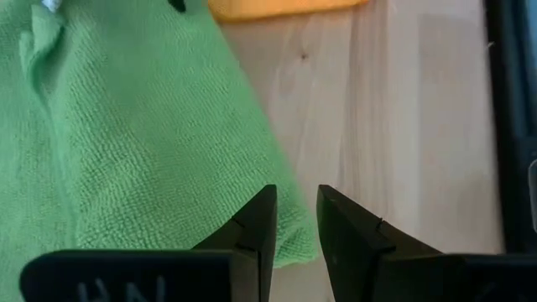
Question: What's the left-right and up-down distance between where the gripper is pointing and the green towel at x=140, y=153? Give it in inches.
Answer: left by 2.7 inches; up by 0.5 inches

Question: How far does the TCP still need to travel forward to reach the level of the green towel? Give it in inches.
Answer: 0.8 inches

